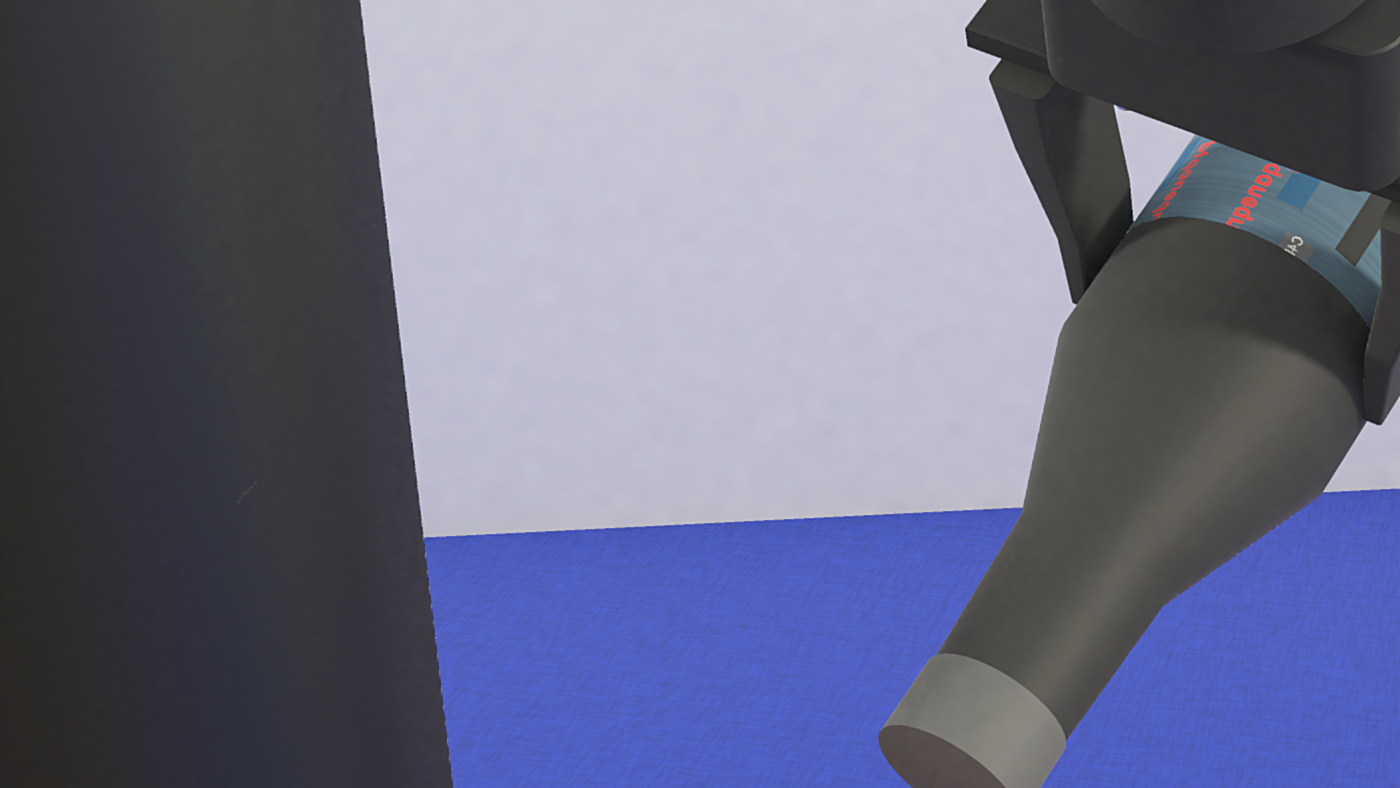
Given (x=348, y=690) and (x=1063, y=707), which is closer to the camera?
(x=348, y=690)

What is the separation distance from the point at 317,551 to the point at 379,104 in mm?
2580

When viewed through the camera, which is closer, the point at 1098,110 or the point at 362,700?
the point at 362,700

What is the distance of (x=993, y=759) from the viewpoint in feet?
1.75

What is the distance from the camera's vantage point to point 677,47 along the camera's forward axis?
2733mm

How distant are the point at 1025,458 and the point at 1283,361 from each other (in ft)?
7.69

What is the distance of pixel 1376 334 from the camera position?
553 millimetres

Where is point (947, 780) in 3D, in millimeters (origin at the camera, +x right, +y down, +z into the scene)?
(45, 71, 548)

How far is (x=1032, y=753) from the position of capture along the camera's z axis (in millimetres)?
539

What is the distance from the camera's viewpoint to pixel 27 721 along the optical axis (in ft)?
0.61

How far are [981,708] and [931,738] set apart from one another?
0.41 inches

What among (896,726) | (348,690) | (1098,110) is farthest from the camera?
(1098,110)

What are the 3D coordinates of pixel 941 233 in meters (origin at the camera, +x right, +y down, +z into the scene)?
(0.227, -0.151, 2.809)

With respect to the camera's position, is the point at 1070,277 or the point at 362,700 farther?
the point at 1070,277

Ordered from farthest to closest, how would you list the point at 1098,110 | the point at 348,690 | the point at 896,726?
the point at 1098,110
the point at 896,726
the point at 348,690

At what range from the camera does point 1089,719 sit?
249.6 centimetres

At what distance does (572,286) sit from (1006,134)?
42.9cm

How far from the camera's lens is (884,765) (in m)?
2.43

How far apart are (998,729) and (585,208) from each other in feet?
7.43

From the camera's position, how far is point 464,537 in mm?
2892

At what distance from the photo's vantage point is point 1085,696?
55.0 centimetres

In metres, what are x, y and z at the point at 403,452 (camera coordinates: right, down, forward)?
(-0.019, 0.004, 0.196)
